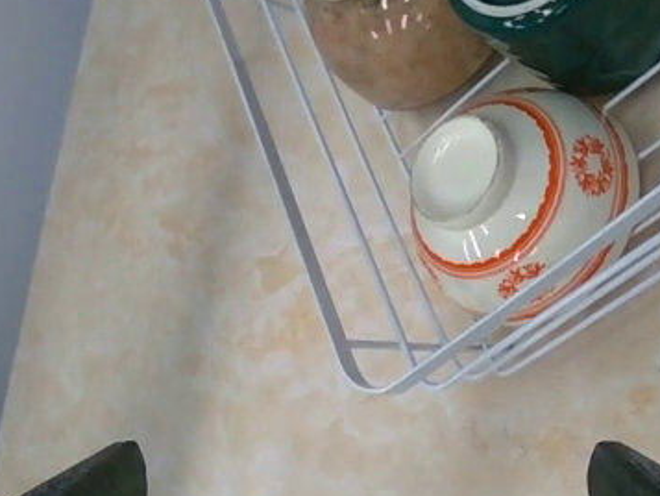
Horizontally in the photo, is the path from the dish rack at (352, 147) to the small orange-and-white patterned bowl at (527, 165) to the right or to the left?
right
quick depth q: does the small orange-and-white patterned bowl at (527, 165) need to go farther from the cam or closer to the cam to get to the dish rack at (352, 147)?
farther
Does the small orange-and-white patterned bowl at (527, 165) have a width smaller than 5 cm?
no
